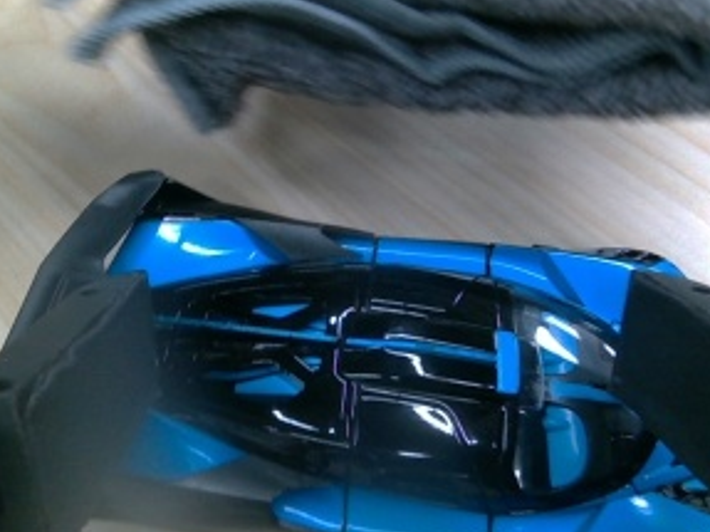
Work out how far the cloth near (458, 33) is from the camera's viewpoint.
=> 11.3 cm
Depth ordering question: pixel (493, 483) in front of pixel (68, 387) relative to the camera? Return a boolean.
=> false
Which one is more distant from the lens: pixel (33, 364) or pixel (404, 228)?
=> pixel (404, 228)
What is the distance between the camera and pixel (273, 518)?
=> 8.9 cm
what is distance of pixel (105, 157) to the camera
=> 16.1 cm
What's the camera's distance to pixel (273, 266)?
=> 10.8 cm
